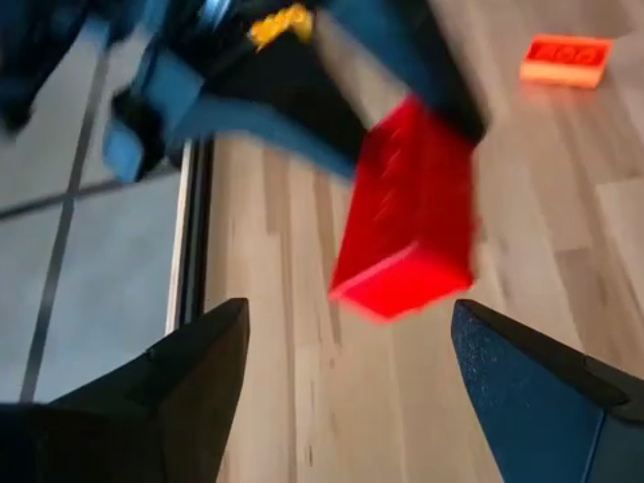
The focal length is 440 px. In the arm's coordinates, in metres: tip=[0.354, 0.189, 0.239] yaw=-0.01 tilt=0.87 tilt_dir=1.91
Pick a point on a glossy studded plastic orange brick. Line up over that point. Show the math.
Glossy studded plastic orange brick: at (565, 59)
Where the gripper would land: (462, 410)
Error right in the picture ~ 0.130 m
Error up in the picture ~ 0.282 m
Picture right, in the arm's axes = (cos(yaw), sin(yaw)) = (cos(-0.01), sin(-0.01)) = (1.000, -0.010)
Picture up, in the arm's axes = (-sin(yaw), cos(yaw)) = (0.010, 1.000)
Move = error right * picture right + error up * picture up = 0.130 * (1.000, -0.010) + 0.282 * (0.010, 1.000) = (0.133, 0.281) m
New position = tip + move = (0.354, 0.189) + (0.133, 0.281) = (0.487, 0.470) m
Distance to move = sqrt(0.133**2 + 0.281**2) = 0.311 m
Lined up already (within 0.02 m)? 0.311 >= 0.02, so no
